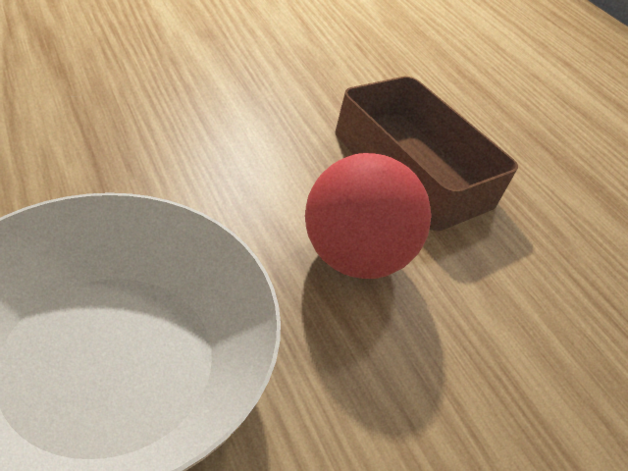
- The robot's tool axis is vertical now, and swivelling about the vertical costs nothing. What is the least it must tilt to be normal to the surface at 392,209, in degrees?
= 37
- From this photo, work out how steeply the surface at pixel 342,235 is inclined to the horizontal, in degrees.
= 74
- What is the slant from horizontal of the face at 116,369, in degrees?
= 0
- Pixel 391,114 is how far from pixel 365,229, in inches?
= 8
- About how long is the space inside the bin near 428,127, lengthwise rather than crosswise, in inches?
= 4
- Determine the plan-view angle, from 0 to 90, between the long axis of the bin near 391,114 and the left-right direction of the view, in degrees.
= 56
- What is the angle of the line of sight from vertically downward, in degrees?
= 45
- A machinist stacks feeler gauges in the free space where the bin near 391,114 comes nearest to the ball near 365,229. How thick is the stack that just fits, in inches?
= 1
